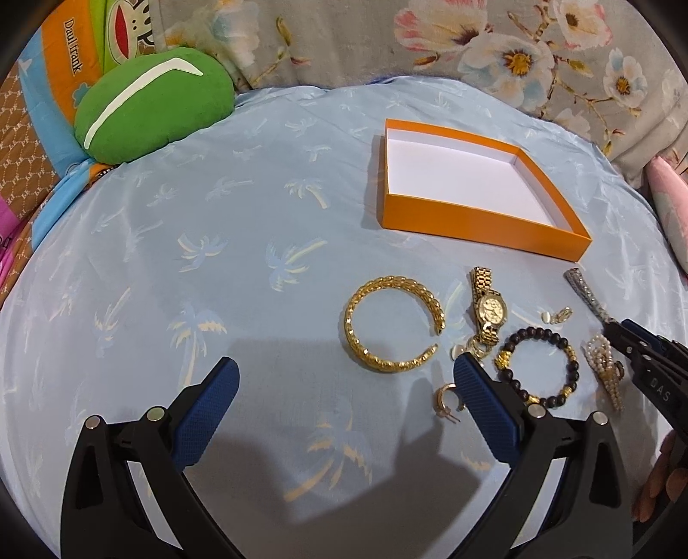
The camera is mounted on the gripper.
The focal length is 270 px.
- Calculate the distance from pixel x=382, y=376 to pixel x=278, y=386. Report lengths in millimetres. Tell me briefly.
- That's roughly 53 mm.
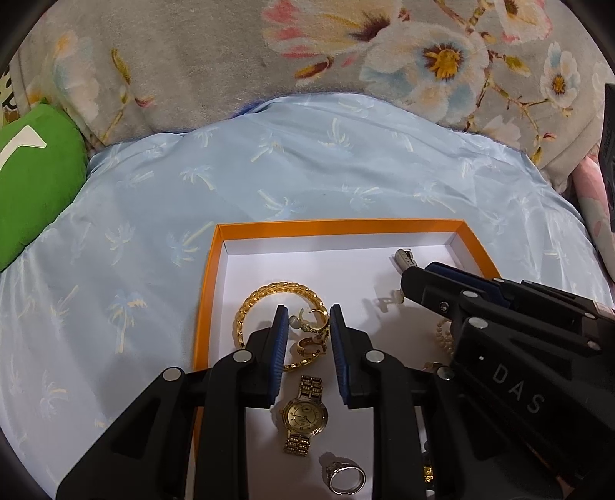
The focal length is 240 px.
- Calculate the distance from pixel x=273, y=451 to pixel x=447, y=295. Report lengths in millimetres. Tell me briefly.
- That's roughly 119 mm.
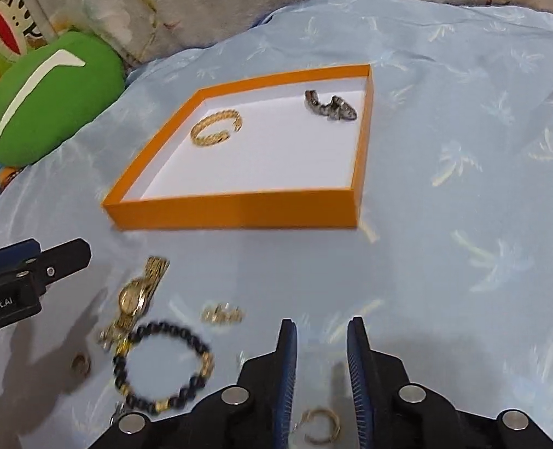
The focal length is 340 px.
- Calculate the distance from pixel x=281, y=80 to pixel x=87, y=351. Report lengths in millimetres. Tell me briefly.
- That's roughly 319 mm.
